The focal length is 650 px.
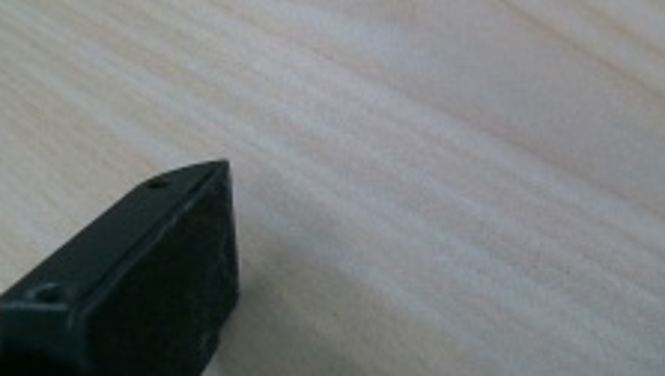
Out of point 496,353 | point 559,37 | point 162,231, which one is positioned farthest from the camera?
point 559,37

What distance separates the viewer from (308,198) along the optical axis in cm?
11.2

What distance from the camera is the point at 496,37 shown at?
0.394 ft

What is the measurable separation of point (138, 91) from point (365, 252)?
53mm

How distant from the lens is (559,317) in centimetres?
9.7

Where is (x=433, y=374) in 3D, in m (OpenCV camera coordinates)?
(0.015, 0.028, 0.097)

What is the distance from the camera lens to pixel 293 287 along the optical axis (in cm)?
10.6

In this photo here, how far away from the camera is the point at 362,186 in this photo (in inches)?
4.38

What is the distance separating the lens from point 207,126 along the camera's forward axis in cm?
12.1

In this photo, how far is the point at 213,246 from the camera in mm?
84

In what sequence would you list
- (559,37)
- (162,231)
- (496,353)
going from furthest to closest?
(559,37) → (496,353) → (162,231)

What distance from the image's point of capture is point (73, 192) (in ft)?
0.39

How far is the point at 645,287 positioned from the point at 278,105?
0.07 m

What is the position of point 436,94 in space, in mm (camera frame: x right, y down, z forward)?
(19, -17, 117)

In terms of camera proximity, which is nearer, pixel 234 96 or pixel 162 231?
pixel 162 231

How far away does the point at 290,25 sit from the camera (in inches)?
5.03

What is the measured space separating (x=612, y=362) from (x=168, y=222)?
66 mm

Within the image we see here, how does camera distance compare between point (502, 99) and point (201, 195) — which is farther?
point (502, 99)

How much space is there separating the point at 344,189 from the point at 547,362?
43 mm

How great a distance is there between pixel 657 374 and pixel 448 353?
3.1 cm

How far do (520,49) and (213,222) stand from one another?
0.07 metres

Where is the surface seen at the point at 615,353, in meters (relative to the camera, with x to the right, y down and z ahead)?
(0.042, 0.025, 0.094)
